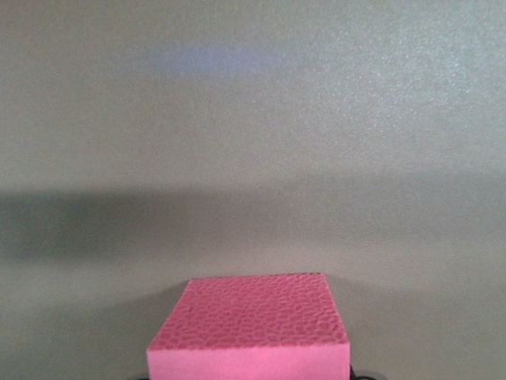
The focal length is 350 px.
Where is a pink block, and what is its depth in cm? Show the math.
Location: (241, 336)
Edge pixels: (151, 343), (345, 333)
Size in the image = sqrt((345 - 151)^2 + (343 - 333)^2) = 194 px
Physical size ≈ 6.0 cm
Distance = focal length * physical size / size in the image = 350 * 6.0 / 194 = 10.8 cm
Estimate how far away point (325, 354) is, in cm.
10.5
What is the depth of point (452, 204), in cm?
15.8
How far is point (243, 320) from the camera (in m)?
0.120
